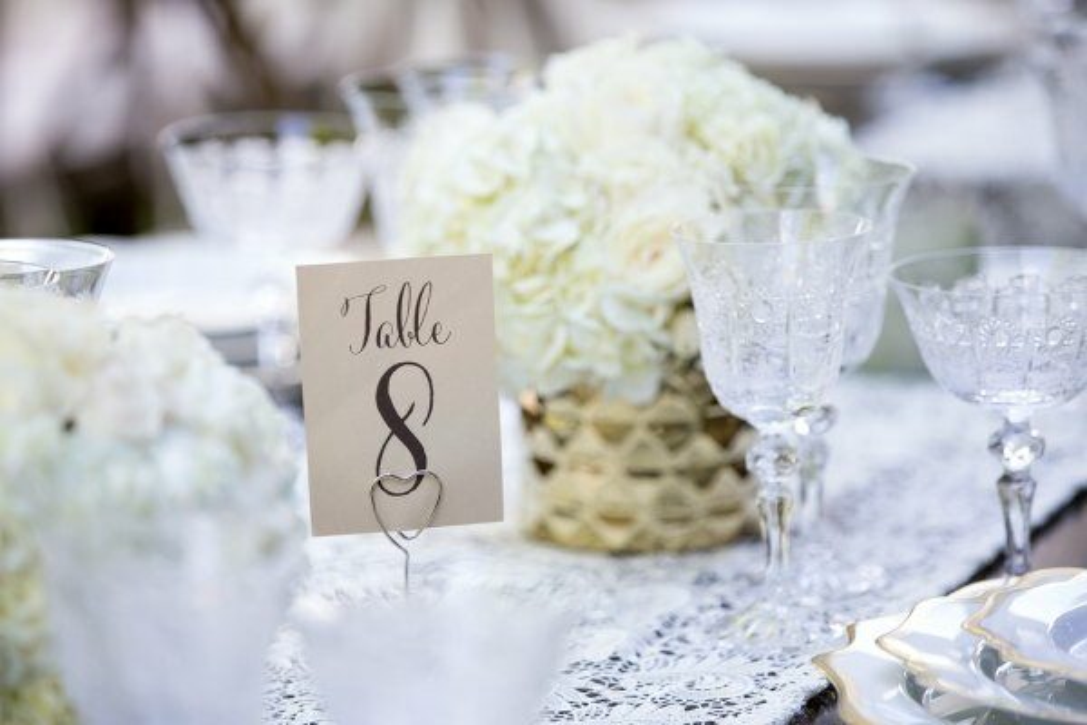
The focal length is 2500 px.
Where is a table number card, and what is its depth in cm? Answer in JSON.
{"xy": [399, 390], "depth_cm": 109.4}
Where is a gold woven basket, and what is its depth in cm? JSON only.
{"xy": [636, 470], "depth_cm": 130.7}
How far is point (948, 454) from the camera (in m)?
1.501
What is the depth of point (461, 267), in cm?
109.4
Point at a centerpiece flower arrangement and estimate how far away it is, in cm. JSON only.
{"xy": [615, 270], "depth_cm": 125.6}
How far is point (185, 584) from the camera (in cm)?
90.7
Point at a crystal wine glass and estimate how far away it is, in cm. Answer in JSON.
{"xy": [774, 354], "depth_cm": 115.5}
